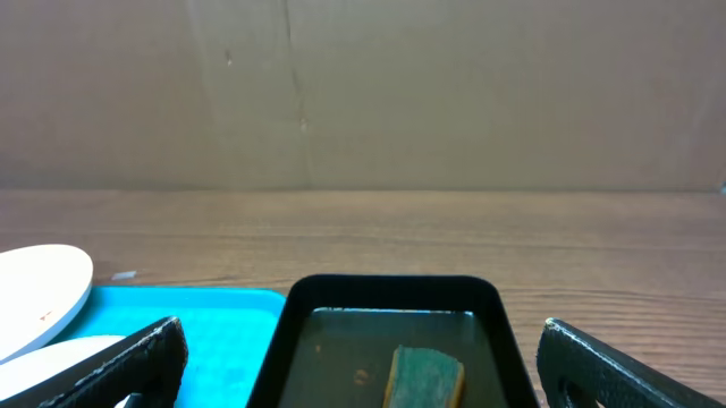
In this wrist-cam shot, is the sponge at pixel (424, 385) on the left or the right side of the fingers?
Right!
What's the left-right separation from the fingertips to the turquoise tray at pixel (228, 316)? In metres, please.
0.13 m left, approximately.
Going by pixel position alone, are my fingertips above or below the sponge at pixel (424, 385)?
In the frame, the fingertips are above the sponge at pixel (424, 385).
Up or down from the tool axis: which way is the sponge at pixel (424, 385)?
Move the gripper down.
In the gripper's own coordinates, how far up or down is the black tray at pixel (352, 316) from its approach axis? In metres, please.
You'd move 0.18 m down.
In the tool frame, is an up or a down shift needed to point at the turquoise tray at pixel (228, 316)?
Go down.
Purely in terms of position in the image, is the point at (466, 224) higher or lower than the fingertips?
The point at (466, 224) is higher in the image.
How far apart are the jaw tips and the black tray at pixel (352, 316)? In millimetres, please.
273 mm.
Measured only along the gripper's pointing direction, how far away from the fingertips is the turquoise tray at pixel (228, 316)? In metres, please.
Something like 0.21 m.
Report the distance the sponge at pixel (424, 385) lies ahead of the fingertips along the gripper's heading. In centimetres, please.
About 11 cm, forward only.
